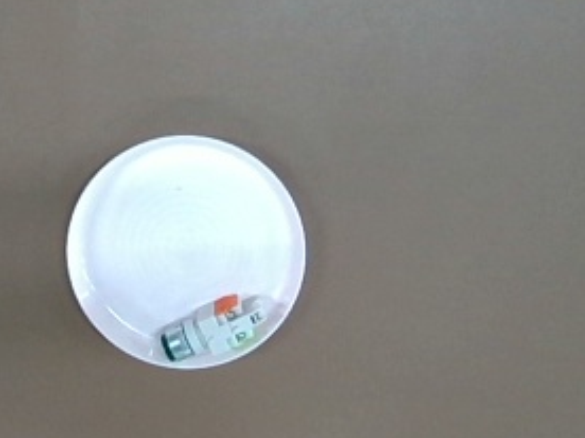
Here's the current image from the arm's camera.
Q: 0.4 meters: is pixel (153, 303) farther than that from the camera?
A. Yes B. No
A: A
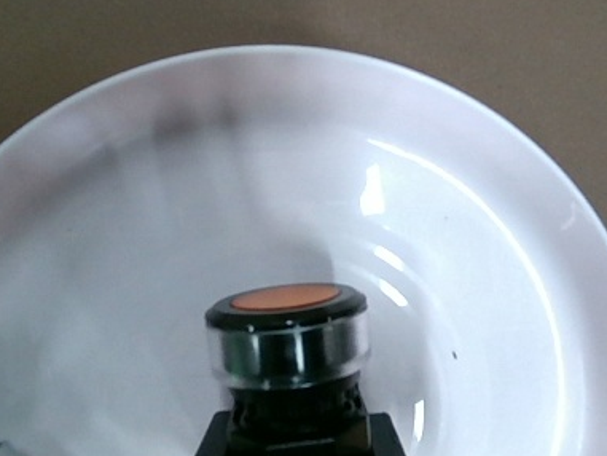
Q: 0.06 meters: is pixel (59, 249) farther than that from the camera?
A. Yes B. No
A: A
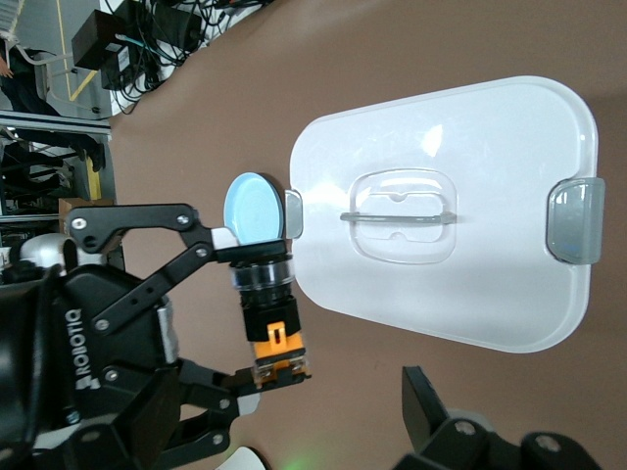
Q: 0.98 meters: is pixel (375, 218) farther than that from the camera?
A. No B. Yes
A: A
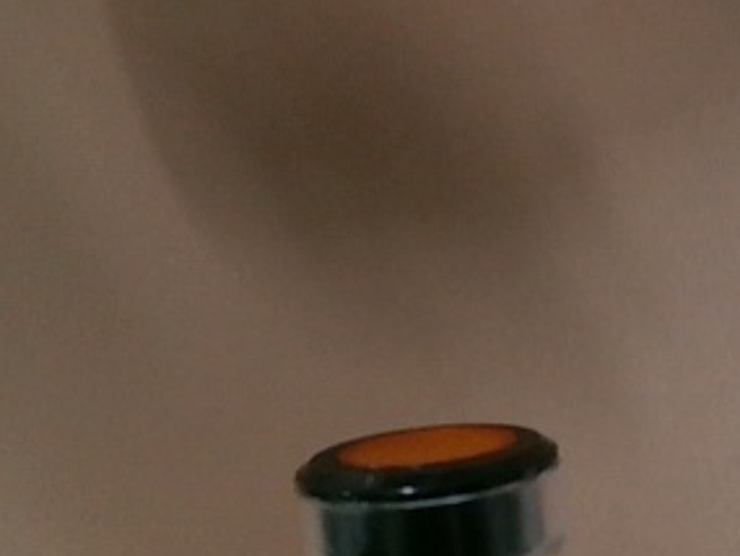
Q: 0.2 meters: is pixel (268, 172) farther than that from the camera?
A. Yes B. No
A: A
